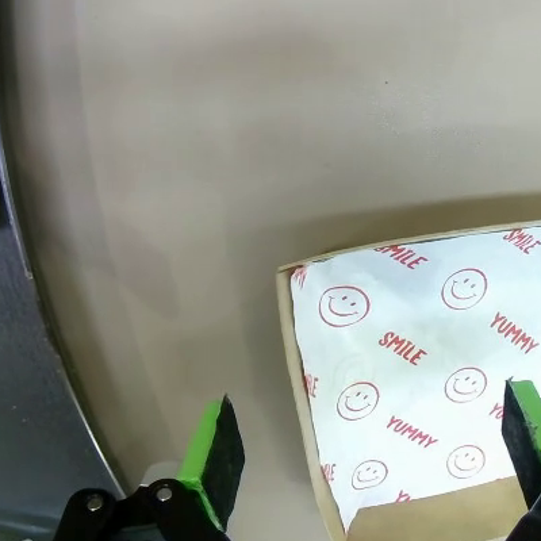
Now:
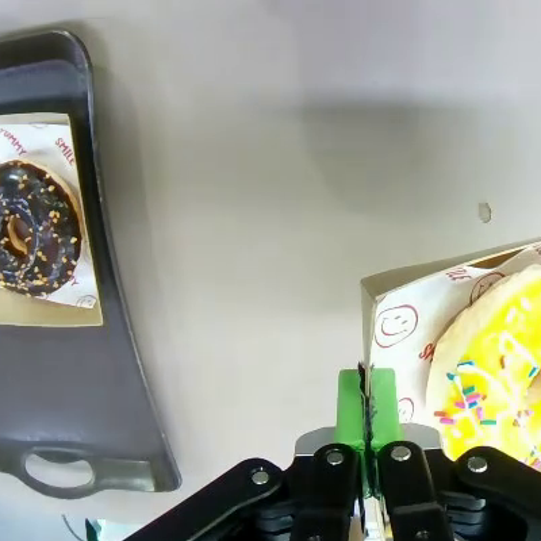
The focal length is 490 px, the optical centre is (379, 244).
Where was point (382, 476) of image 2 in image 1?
on the gripper
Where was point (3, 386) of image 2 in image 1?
out of view
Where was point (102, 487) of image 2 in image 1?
out of view
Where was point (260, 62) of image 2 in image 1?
out of view
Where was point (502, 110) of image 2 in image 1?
out of view
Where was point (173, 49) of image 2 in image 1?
out of view
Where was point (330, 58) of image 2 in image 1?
out of view
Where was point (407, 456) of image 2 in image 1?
on the gripper
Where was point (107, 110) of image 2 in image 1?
out of view
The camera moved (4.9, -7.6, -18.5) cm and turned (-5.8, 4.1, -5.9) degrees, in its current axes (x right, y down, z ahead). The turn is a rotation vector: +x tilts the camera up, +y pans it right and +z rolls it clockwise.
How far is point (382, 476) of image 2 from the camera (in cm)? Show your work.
Match in image 1: it moves with the camera, so can't triangulate
Depth by eye: about 8.9 cm
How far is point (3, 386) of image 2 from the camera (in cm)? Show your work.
Match in image 1: out of view, so can't triangulate
Depth by eye: about 33.7 cm
